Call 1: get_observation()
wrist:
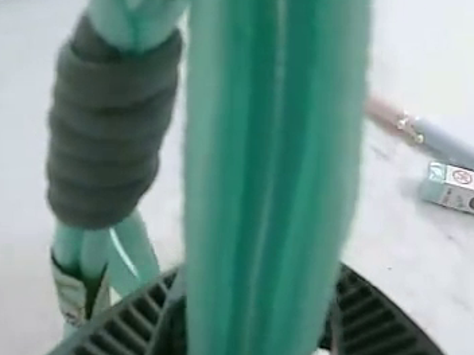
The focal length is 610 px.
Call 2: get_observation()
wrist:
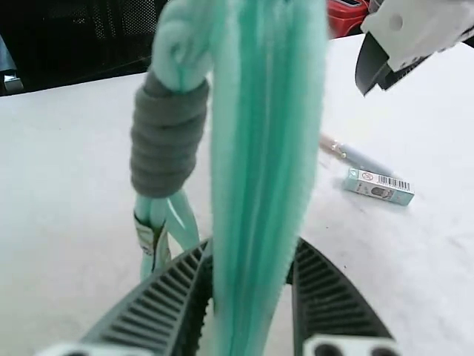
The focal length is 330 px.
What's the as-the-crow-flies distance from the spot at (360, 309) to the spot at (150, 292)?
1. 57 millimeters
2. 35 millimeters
1. 57 millimeters
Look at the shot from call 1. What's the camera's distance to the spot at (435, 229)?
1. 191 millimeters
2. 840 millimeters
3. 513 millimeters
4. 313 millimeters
4. 313 millimeters
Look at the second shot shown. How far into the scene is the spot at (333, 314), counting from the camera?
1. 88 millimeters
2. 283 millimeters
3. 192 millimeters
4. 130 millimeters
1. 88 millimeters
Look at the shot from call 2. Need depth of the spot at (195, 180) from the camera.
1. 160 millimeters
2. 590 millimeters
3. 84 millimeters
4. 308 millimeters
4. 308 millimeters
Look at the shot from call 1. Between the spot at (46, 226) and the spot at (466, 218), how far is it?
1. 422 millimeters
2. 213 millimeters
2. 213 millimeters
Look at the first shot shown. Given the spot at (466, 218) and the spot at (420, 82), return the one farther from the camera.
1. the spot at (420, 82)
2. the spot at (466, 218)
1. the spot at (420, 82)
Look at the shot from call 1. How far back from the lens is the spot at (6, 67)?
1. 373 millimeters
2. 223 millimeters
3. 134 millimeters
1. 373 millimeters
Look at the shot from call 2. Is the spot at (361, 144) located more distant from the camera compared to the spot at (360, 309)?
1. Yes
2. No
1. Yes
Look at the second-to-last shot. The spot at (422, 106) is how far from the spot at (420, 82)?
25 millimeters
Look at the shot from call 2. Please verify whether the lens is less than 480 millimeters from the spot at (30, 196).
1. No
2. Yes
2. Yes
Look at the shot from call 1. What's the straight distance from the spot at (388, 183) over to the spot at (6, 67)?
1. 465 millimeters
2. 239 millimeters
2. 239 millimeters
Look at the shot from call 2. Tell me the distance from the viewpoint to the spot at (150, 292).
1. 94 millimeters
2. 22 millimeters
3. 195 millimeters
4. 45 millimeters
1. 94 millimeters
